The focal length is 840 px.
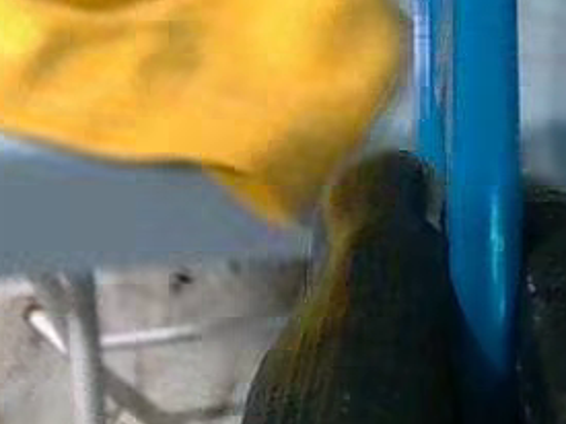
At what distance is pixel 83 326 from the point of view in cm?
70.5

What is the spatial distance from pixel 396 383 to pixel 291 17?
0.177m

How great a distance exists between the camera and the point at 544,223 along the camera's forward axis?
0.073 m

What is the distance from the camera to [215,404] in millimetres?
1046

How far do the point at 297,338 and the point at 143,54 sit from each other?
0.160m

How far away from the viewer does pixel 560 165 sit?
20.9 centimetres

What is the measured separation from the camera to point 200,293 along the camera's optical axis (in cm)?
118.6

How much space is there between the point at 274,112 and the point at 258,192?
20 millimetres

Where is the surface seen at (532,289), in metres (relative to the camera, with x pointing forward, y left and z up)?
(0.067, -0.020, -0.006)

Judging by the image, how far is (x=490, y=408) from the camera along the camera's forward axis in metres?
0.067

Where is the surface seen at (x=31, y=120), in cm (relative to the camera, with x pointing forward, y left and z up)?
(19.5, 5.5, 2.1)

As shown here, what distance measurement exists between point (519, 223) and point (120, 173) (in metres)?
0.135

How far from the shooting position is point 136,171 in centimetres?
19.4

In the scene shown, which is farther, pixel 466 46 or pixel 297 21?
pixel 297 21

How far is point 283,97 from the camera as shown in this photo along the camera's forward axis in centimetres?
20.2

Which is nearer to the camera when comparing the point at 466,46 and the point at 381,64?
the point at 466,46

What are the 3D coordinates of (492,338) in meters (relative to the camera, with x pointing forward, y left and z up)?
(0.068, -0.017, -0.011)

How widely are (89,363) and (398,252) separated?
67.6 cm

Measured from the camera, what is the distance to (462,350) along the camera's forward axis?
0.069 metres
